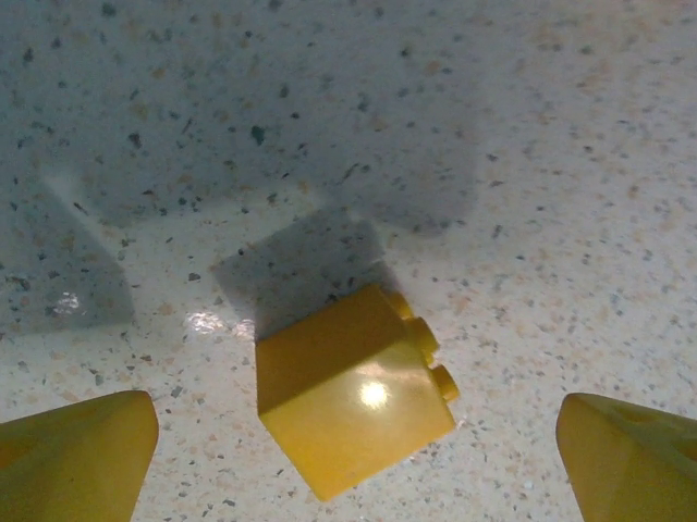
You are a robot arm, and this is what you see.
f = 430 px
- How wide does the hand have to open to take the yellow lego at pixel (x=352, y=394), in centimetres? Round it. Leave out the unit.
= 4
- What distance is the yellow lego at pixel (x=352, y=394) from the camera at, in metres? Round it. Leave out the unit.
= 0.09
